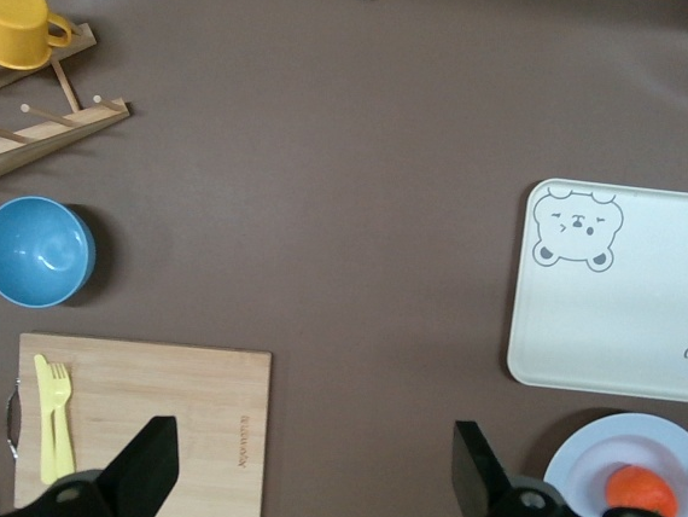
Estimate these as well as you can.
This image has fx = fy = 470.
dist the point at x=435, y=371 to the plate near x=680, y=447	32.5 cm
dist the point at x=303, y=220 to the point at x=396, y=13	28.6 cm
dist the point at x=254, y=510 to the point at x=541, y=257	50.0 cm
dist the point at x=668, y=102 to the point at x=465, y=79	25.9 cm
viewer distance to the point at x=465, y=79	59.7 cm
